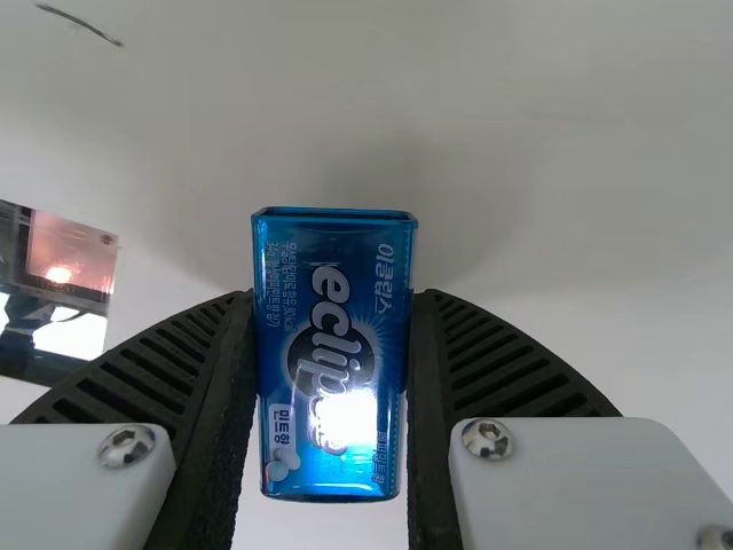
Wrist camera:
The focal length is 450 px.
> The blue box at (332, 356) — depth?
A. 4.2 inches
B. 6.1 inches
A
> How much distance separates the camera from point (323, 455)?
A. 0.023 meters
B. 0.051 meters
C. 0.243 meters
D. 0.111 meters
D
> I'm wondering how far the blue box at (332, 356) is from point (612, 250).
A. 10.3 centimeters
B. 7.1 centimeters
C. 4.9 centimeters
A
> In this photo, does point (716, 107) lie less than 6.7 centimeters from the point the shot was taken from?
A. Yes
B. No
B
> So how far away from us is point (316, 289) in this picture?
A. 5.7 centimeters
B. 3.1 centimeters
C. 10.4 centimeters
C
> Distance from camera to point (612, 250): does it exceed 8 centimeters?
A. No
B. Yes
B
